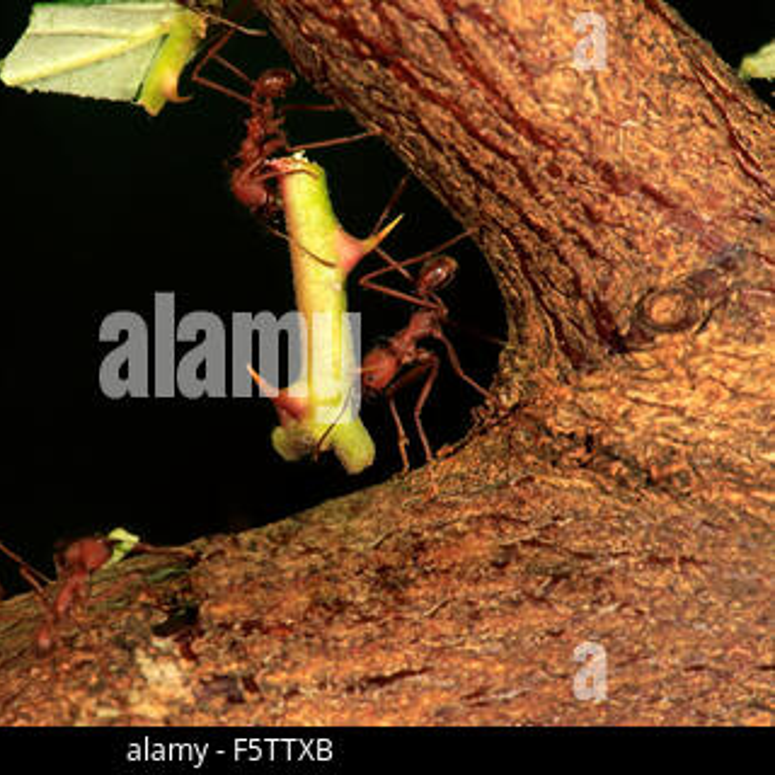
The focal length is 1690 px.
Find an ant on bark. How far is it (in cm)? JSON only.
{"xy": [412, 337], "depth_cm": 9.7}
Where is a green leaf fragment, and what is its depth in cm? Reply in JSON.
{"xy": [323, 325], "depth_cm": 8.7}
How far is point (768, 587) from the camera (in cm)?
7.5
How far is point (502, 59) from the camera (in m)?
0.074
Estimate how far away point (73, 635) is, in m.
0.075
